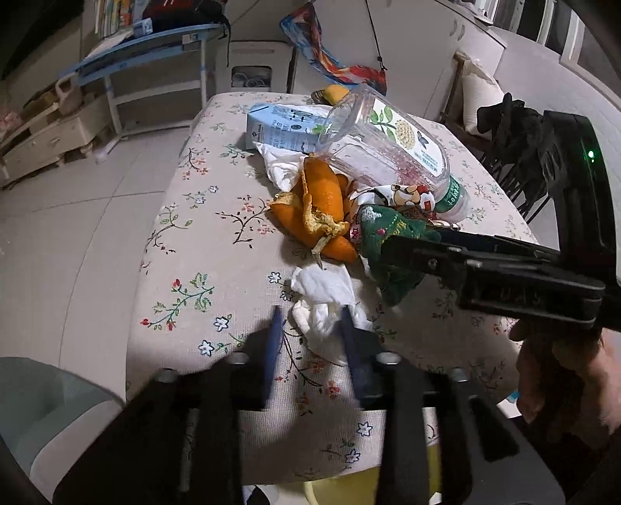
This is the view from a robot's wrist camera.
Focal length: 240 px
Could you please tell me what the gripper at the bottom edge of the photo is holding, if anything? The gripper at the bottom edge isn't holding anything.
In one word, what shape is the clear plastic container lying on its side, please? Cylindrical
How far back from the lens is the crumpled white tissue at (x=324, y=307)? 0.134 meters
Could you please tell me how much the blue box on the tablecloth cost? I'm sorry, but I can't tell the price of the blue box from the photo.
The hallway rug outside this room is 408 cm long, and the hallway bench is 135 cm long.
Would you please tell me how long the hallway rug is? The hallway rug is 408 cm long.
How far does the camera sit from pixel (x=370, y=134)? 0.137 meters
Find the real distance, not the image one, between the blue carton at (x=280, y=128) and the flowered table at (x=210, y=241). 0.130 meters
